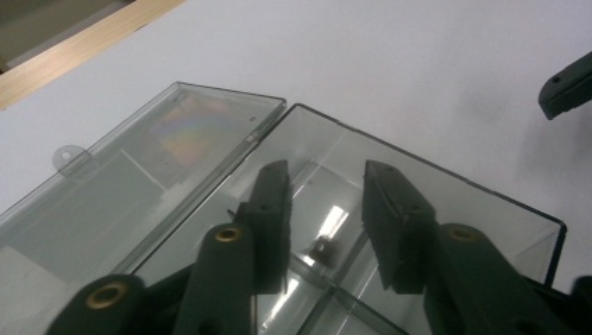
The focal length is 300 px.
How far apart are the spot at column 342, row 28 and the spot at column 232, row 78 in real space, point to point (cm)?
about 11.0 cm
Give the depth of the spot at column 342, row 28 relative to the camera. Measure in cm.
about 26.9 cm
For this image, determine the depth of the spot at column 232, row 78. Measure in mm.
about 243 mm
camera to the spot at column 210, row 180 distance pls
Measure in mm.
about 184 mm
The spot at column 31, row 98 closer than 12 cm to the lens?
nope
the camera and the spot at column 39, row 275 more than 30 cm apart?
nope
